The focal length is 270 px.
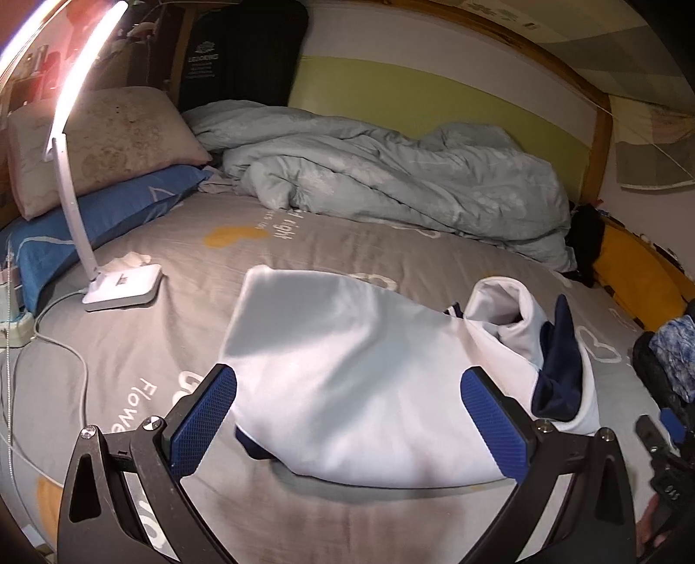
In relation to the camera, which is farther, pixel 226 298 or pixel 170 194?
pixel 170 194

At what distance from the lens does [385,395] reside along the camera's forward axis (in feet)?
0.707

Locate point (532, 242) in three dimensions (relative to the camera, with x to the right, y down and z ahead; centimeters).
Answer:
(56.9, -14.5, 66.2)

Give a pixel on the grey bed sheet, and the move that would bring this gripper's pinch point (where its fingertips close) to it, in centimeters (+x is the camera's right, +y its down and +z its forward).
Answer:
(182,343), offset (-18.2, 2.4, 12.3)

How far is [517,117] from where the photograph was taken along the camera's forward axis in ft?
2.565

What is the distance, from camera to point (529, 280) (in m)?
0.565

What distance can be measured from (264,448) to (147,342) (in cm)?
19.7

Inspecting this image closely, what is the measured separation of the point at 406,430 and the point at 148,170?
30.72 inches

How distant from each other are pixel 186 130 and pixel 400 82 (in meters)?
0.784

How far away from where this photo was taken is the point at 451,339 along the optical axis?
29.4 centimetres

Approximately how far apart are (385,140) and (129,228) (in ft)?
2.471

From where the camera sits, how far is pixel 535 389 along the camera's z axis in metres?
0.182

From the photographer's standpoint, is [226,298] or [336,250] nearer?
[226,298]

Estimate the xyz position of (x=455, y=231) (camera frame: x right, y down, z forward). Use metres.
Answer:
(0.309, -0.165, 0.696)

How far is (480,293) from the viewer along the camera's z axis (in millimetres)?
282

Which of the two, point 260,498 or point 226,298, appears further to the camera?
point 226,298

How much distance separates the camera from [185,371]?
22.5 centimetres

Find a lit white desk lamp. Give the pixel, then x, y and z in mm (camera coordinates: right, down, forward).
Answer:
[121, 286], at (-317, -6, 279)

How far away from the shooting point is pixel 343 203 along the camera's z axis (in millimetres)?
640
